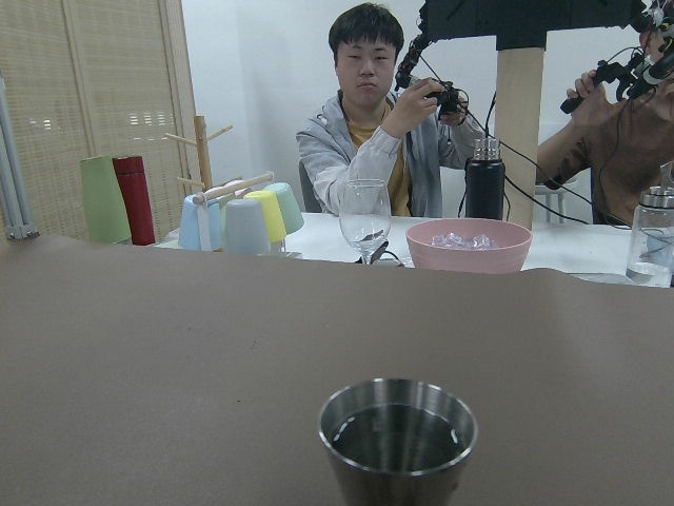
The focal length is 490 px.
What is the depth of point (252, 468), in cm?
29.3
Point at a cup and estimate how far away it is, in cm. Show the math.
Pixel: (246, 237)
Edge pixels: (224, 226), (265, 226)
Span in pixels = 265 − 224 = 41 px
Actual span ≈ 6.5 cm
Distance = focal length × actual span ÷ span in pixels = 490 × 6.5 ÷ 41 = 77.7 cm
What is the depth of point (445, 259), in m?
0.713
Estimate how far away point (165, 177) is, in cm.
190.5
